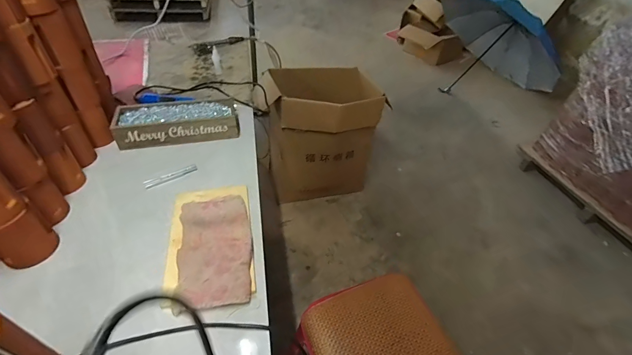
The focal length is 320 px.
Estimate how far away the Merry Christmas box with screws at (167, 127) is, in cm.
80.0
